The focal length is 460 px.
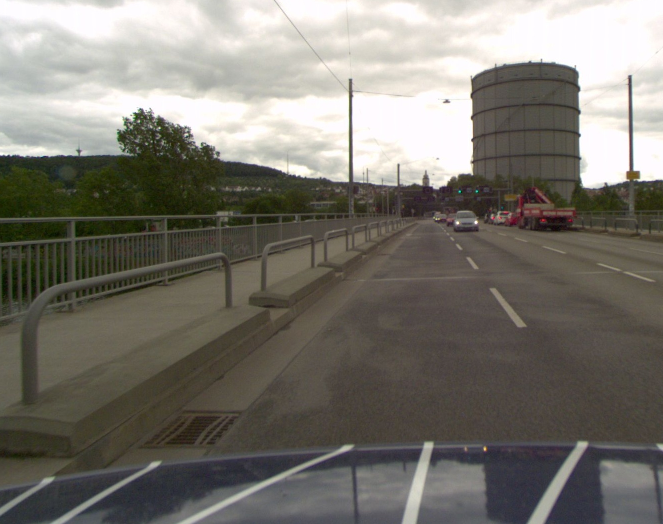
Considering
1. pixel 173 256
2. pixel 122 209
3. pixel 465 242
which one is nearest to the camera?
pixel 173 256

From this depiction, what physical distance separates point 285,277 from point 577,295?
6542 millimetres

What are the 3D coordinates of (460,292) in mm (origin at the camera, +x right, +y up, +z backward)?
(2575, -607, -8699)

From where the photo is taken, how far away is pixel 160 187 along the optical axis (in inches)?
3163

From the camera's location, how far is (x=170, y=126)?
260 ft

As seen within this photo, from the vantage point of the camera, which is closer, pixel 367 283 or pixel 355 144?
pixel 367 283

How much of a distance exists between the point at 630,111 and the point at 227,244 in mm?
29277

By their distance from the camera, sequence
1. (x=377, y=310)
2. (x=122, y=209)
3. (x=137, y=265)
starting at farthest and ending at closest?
1. (x=122, y=209)
2. (x=137, y=265)
3. (x=377, y=310)

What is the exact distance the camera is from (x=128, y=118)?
8153 cm

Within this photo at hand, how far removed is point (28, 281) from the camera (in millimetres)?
6745

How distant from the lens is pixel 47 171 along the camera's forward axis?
8770cm

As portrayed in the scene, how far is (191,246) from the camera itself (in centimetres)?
1055

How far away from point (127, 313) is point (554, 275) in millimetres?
8486

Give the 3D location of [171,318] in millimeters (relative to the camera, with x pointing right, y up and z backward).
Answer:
(-2188, -783, -7439)

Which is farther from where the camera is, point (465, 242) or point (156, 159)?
point (156, 159)

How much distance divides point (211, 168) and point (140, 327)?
7874 cm

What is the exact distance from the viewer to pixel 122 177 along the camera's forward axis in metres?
86.0

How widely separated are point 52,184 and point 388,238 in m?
84.7

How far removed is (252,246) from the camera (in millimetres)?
13737

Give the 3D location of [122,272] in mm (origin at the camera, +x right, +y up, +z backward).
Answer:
(-3261, -110, -8485)

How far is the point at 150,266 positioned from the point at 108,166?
276ft

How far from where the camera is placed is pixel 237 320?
614 cm

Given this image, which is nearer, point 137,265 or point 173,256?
point 137,265
